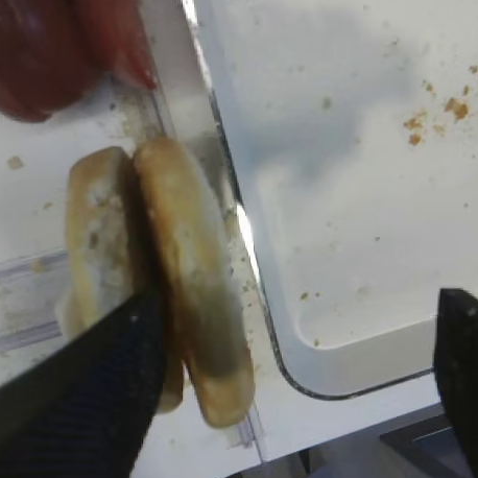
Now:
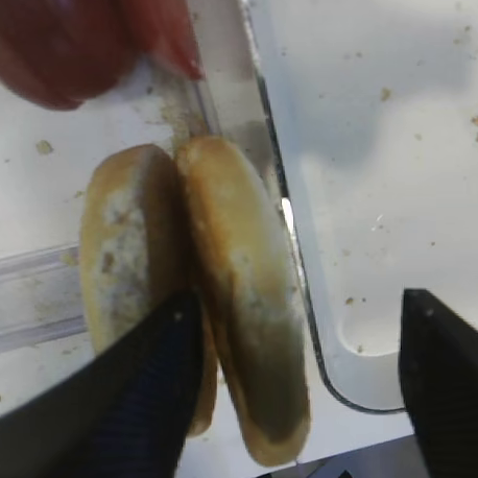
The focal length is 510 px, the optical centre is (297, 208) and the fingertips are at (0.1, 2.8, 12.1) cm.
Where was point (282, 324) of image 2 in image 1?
[218, 287]
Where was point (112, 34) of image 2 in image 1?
[75, 52]
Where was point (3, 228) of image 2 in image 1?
out of view
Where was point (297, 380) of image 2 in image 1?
[237, 337]
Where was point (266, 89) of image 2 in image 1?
[216, 98]
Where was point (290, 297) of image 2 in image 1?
[227, 264]
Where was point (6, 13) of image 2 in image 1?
out of view
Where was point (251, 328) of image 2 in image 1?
[192, 291]
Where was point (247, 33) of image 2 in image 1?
[197, 49]
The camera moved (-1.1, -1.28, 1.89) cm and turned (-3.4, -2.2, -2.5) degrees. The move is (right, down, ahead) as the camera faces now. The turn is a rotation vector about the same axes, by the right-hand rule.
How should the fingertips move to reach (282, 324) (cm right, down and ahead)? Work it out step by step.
Same point in image 1: (218, 287)
Lens distortion: small
With the camera's turn undone = (218, 287) rotated by (3.4, 2.2, 2.5) degrees = (236, 253)
Parallax in y = 253 − 324 = -71 px
Pixels from centre = 253 − 208 = 45 px
Depth = (focal length × move down − pixels from centre × move ahead) / parallax = (510 × (-1.28) − 45 × 1.89) / (-71) = (-652.8 − 85.05) / (-71) = -737.85 / (-71) = 10.4 cm
Right of the camera = (x − centre x) × depth / focal length = (282 − 297) × 10.4 / 510 = -0.3 cm
Down from the camera = (y − centre y) × depth / focal length = (324 − 208) × 10.4 / 510 = 2.4 cm
Offset = (right, down, depth) − fingertips = (-0.3, 2.4, 10.4) − (0.1, 2.8, 12.1) = (-0.4, -0.4, -1.7) cm
Would closing now pinch that exact spot? maybe
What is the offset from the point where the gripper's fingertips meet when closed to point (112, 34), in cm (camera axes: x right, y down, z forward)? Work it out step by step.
Same point in image 1: (75, 52)
Lens distortion: small
With the camera's turn undone = (75, 52) rotated by (3.4, 2.2, 2.5) degrees = (101, 12)
Parallax in y = 12 − 34 = -22 px
Pixels from centre = 12 − 208 = -196 px
Depth = (focal length × move down − pixels from centre × move ahead) / parallax = (510 × (-1.28) − (-196) × 1.89) / (-22) = (-652.8 − (-370.44)) / (-22) = -282.36 / (-22) = 12.8 cm
Right of the camera = (x − centre x) × depth / focal length = (112 − 297) × 12.8 / 510 = -4.6 cm
Down from the camera = (y − centre y) × depth / focal length = (34 − 208) × 12.8 / 510 = -4.4 cm
Offset = (right, down, depth) − fingertips = (-4.6, -4.4, 12.8) − (0.1, 2.8, 12.1) = (-4.7, -7.2, 0.7) cm
Would closing now pinch that exact spot? no
